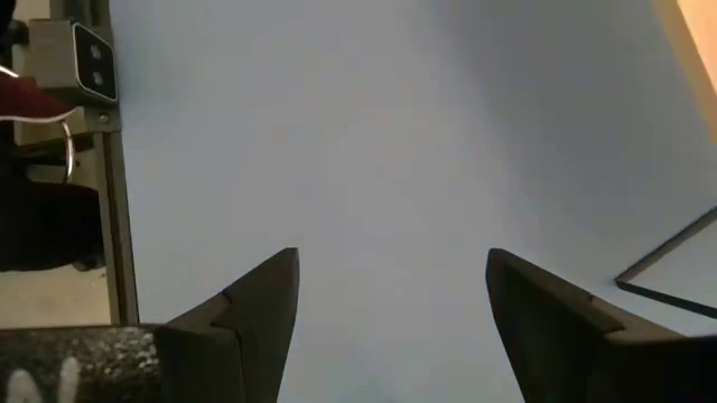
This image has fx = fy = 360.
Let me know the depth of the point at (487,134). [millimetres]
~331 mm.

From where the camera sits, does the point at (176,39) lie nearer than the point at (626,87)?
Yes.

What's the z-distance of the point at (152,71) from the camera? [millimetres]
~283 mm.

depth of the point at (533,111)
[millimetres]
~338 mm.

Need depth of the point at (654,208) from the camera. [millimetres]
~364 mm.

